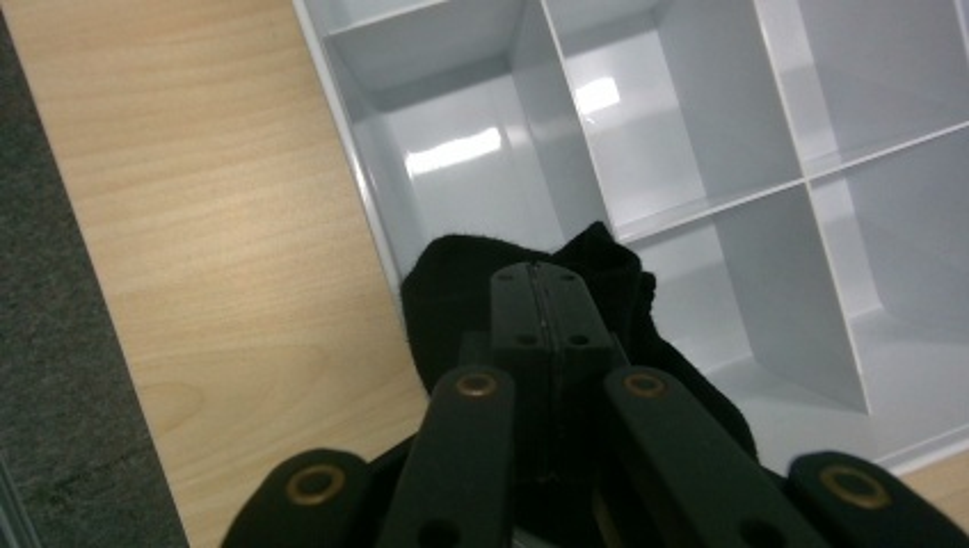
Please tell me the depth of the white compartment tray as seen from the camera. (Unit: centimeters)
14.9 cm
